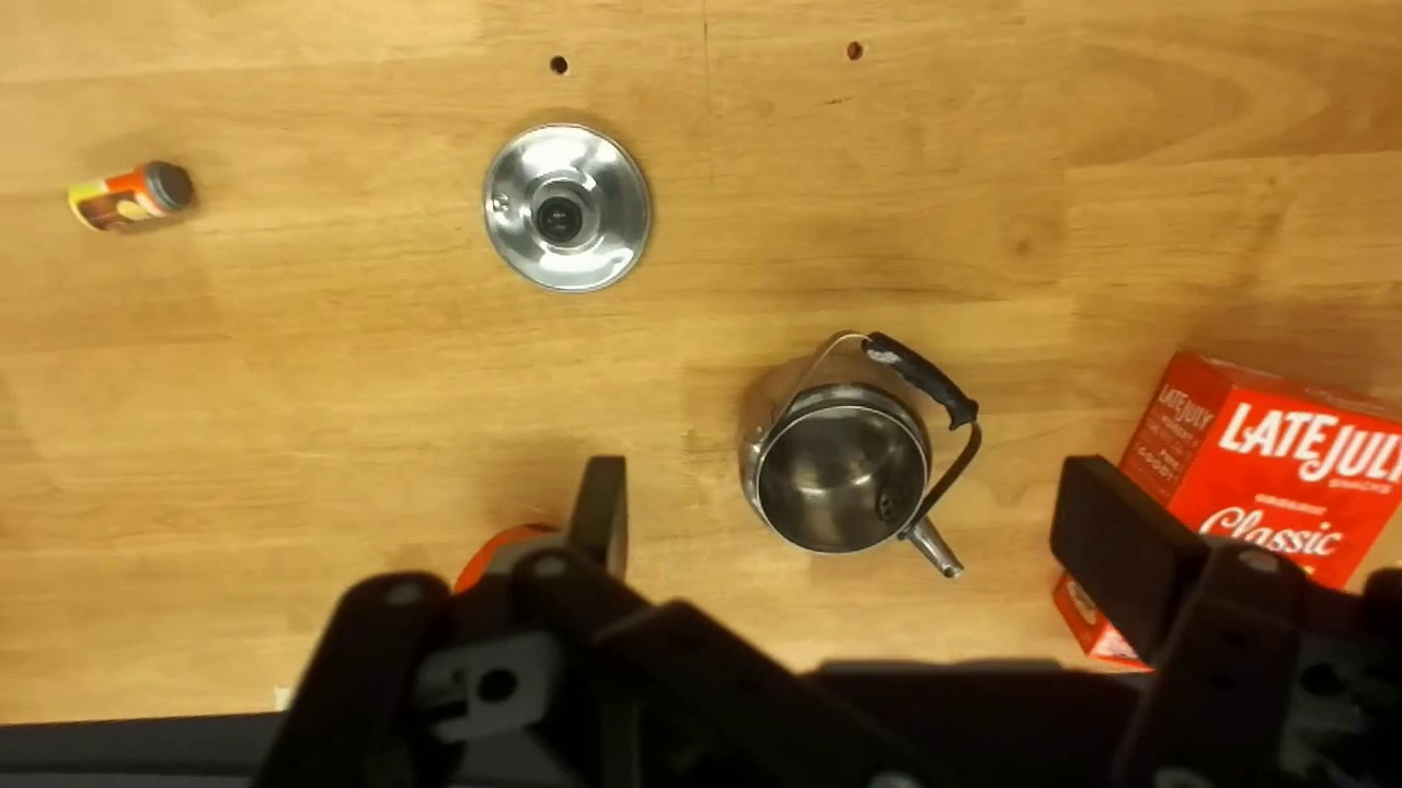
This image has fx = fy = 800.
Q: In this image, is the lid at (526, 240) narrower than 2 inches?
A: No.
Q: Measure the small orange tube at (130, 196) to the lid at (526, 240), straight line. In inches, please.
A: Best guess: 8.3 inches.
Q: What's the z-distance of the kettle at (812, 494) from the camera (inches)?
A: That's 19.1 inches.
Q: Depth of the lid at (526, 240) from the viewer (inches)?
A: Roughly 18.1 inches.
